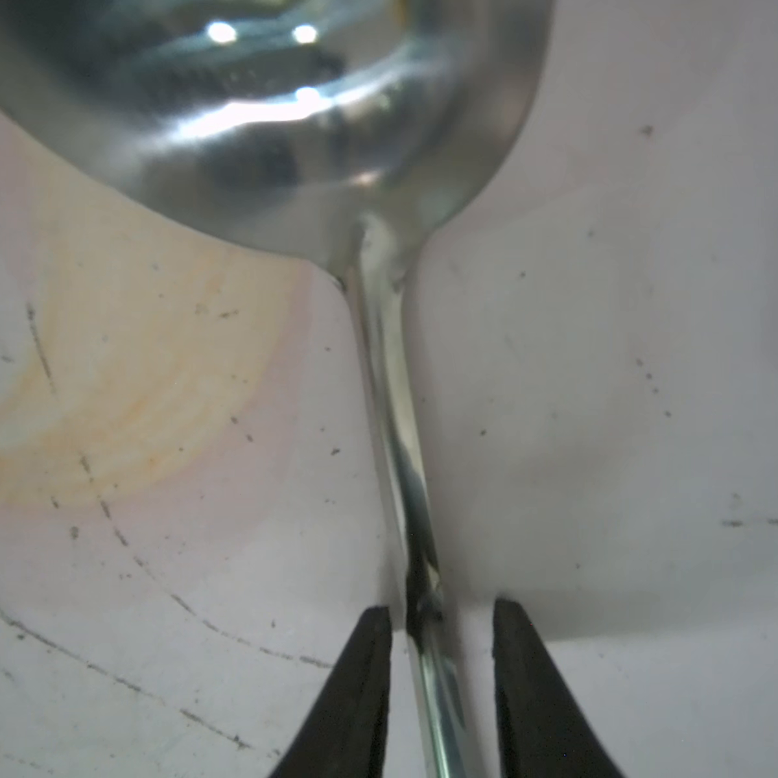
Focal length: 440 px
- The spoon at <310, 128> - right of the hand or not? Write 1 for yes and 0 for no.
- 0
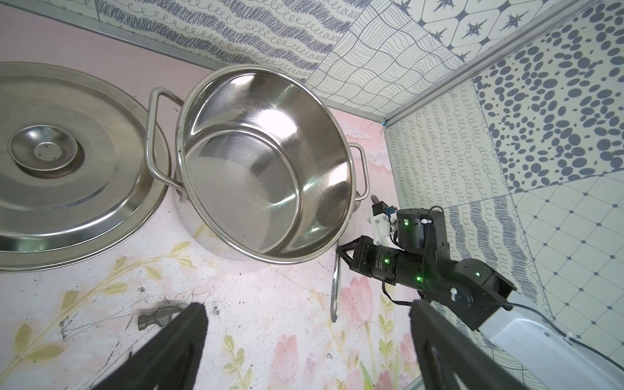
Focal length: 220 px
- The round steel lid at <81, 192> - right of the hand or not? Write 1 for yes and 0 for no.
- 0
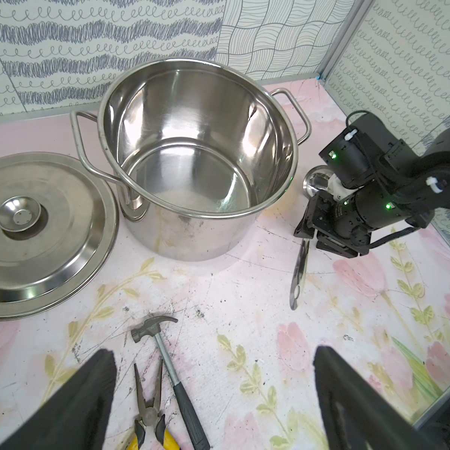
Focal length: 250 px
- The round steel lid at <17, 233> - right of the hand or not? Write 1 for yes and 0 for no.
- 0
